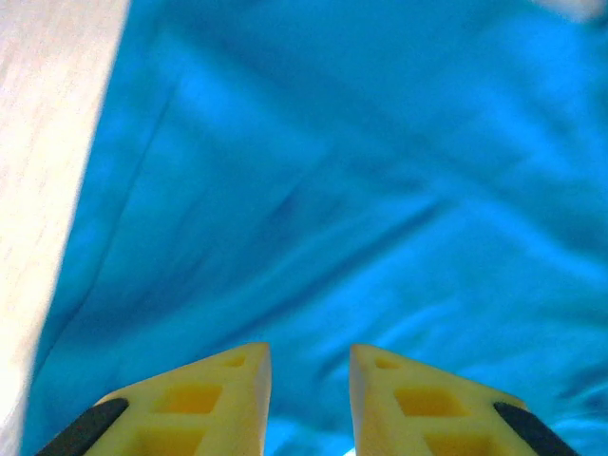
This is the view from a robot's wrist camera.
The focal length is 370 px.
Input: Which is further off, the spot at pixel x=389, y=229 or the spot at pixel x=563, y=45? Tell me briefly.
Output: The spot at pixel x=563, y=45, I'd say.
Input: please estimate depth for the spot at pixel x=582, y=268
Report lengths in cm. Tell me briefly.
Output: The depth is 36.7 centimetres.
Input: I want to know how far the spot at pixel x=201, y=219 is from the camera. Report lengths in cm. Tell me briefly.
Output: 21.9 centimetres or so.
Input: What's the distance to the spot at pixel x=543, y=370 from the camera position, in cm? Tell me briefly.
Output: Roughly 36.2 centimetres.
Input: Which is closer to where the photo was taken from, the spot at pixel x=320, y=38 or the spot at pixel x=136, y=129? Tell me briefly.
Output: Closer: the spot at pixel x=136, y=129
